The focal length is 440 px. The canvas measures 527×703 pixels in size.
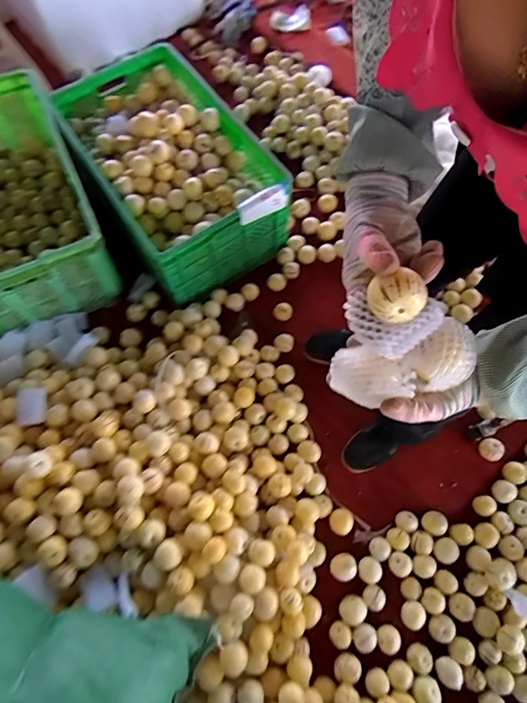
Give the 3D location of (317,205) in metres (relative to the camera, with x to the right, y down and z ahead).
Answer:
(0.172, -0.462, 1.403)

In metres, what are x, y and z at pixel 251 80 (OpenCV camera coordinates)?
(-0.044, -1.011, 1.649)

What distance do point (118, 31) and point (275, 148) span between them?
2.549 ft

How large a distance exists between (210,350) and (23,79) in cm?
97.6

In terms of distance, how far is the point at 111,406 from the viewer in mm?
1060

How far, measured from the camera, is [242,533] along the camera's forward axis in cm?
90.8

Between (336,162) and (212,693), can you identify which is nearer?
(212,693)

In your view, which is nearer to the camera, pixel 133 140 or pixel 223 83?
pixel 133 140

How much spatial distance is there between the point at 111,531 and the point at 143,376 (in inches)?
14.53

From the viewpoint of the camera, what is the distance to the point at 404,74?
0.913ft

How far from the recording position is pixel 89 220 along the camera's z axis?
42.18 inches

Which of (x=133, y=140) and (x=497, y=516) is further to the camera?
(x=133, y=140)

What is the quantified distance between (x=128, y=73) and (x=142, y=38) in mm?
515

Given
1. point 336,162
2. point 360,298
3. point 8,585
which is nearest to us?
point 360,298

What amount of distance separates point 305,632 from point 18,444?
0.747 metres

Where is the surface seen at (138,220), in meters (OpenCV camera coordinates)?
(-0.318, -0.332, 1.122)

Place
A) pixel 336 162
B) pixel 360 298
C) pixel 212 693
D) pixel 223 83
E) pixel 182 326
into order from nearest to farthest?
pixel 360 298
pixel 212 693
pixel 182 326
pixel 336 162
pixel 223 83

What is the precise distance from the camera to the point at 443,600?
3.108 ft

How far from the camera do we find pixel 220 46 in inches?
67.55

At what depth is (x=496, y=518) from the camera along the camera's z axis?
1.018 meters

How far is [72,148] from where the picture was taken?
1179 mm

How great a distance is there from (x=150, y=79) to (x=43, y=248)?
598 millimetres

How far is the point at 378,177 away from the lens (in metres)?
0.420
